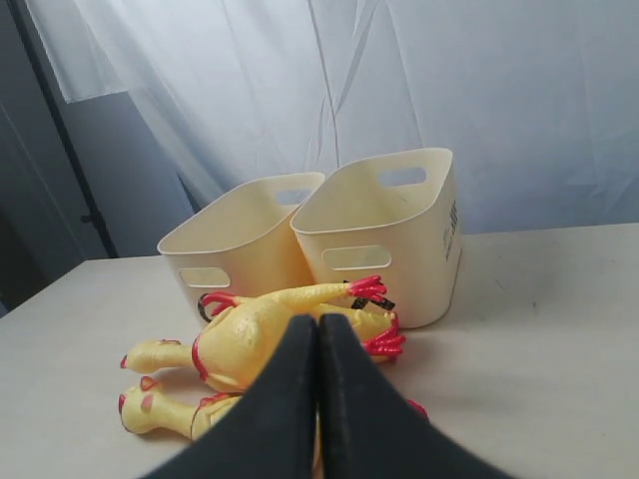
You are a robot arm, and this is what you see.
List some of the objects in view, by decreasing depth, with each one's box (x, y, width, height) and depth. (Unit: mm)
beige plastic bin: [158, 173, 166, 145], 803 mm
beige plastic bin: [291, 148, 170, 179], 764 mm
yellow rubber chicken: [119, 376, 202, 101], 515 mm
yellow rubber chicken: [121, 276, 284, 116], 459 mm

